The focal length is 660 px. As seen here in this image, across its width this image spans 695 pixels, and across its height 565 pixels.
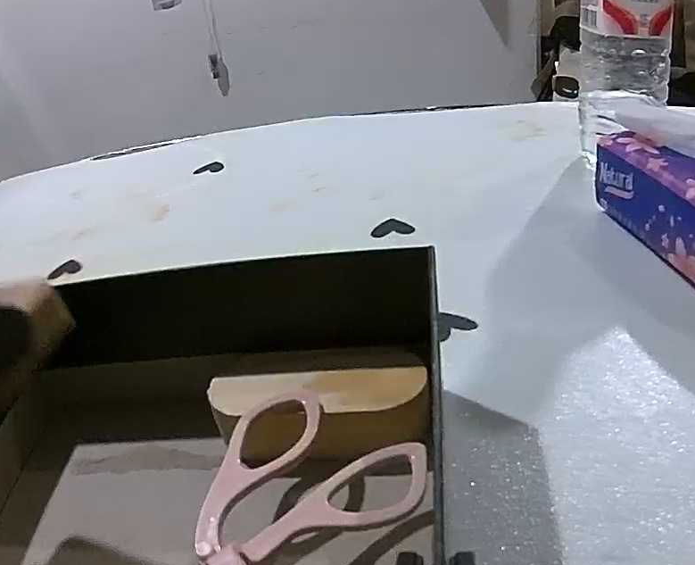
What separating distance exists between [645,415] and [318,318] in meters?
0.14

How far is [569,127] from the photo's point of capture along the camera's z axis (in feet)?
1.84

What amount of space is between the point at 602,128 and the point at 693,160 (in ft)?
0.41

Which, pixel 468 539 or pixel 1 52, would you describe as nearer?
pixel 468 539

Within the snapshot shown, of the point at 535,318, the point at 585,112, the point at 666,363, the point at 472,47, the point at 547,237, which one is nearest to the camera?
the point at 666,363

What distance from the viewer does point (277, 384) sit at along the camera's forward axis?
26.0 centimetres

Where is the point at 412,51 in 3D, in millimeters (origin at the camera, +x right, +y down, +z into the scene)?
(107, -427, 1167)

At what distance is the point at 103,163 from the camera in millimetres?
656

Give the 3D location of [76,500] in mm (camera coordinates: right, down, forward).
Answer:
(-117, 86, 254)

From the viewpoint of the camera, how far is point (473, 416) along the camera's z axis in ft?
0.87

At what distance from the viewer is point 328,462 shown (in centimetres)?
25.0

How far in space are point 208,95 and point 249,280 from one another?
1.05 m

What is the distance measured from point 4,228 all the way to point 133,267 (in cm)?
22.3

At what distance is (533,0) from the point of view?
3.614 feet

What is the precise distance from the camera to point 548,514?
0.708 ft

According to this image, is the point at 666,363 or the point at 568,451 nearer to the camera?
the point at 568,451

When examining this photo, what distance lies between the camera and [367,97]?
1213 mm

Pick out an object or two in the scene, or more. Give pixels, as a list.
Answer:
- black box (426, 350)
